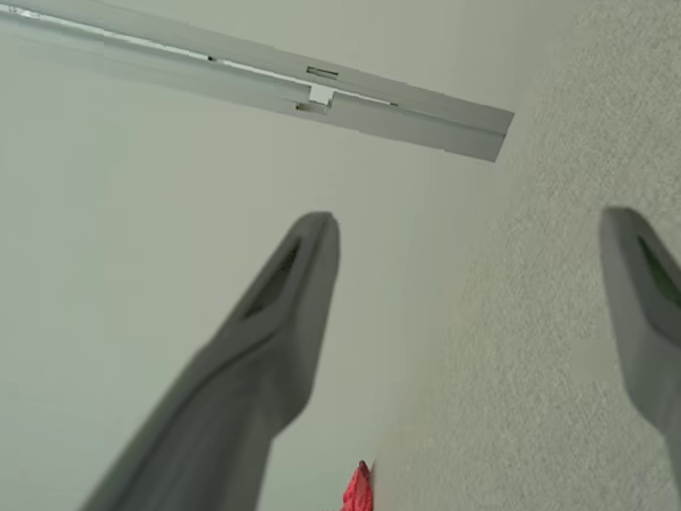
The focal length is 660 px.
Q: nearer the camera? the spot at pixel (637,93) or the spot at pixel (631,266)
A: The spot at pixel (631,266) sits closer.
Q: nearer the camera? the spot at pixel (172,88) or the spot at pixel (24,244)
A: The spot at pixel (172,88) sits closer.
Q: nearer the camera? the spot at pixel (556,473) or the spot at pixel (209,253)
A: The spot at pixel (556,473) sits closer.
